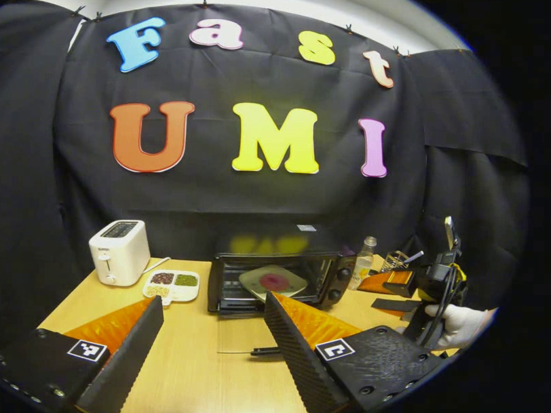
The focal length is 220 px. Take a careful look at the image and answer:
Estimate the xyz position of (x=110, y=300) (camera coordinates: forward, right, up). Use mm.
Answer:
(360, -376, -267)

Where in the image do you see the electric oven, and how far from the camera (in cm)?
(273,258), 39.9 cm

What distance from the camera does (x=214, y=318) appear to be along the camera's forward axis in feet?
1.338

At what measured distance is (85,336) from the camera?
0.054 meters

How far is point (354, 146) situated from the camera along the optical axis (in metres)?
0.814

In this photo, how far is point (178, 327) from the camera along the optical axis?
0.355 metres

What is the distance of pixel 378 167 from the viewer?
2.810 feet

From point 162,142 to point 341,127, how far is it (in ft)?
2.210

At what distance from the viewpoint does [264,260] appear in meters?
0.395

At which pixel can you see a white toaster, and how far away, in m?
(119,251), 0.399 m

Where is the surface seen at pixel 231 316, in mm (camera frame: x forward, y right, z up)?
(425, -84, -282)

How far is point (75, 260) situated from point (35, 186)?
0.372 meters

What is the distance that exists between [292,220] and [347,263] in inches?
14.66

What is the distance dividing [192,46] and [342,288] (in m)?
0.997

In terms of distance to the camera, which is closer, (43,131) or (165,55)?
(43,131)

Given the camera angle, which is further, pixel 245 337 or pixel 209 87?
pixel 209 87

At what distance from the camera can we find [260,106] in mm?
692

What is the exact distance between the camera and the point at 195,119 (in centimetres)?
63.9

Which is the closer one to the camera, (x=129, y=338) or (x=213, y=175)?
(x=129, y=338)
